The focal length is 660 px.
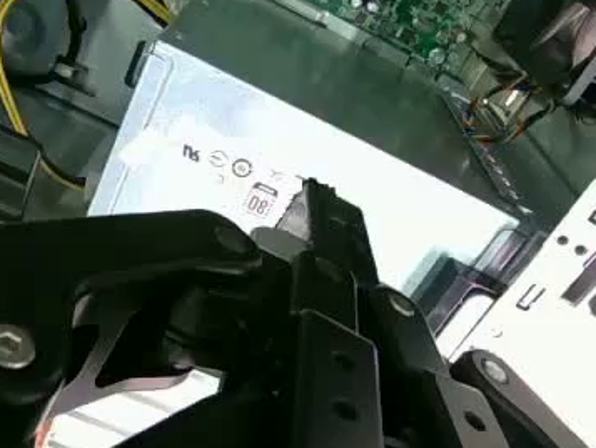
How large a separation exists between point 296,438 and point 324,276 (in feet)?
0.155

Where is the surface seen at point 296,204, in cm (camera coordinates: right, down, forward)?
(0.0, -0.5, 16.3)

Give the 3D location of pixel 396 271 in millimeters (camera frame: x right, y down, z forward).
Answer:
(35, 17, 237)

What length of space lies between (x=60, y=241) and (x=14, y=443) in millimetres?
32

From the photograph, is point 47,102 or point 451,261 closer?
point 451,261

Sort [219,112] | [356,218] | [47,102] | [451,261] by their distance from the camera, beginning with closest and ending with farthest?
[356,218] < [219,112] < [451,261] < [47,102]

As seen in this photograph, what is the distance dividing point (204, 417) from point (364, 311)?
0.050 metres

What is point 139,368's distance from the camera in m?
0.108

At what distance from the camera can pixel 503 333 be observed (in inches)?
9.18

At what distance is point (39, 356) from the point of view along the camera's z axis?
7.5 centimetres

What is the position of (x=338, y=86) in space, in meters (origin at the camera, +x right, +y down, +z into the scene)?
(0.015, -0.053, 0.259)

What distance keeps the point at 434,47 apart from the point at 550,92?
0.122 m

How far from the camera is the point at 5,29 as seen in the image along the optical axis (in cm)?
34.9

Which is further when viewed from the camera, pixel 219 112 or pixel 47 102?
pixel 47 102

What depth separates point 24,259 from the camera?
0.088m

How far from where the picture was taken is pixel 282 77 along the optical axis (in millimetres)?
230

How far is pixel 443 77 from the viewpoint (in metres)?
0.350

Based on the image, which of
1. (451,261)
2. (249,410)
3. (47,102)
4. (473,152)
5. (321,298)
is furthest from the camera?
(47,102)

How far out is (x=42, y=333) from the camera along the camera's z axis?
0.078m

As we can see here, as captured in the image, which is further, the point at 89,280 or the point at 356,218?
the point at 356,218

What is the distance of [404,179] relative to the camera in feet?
0.724

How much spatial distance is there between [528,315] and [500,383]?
0.119 m

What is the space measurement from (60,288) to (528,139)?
0.240 meters
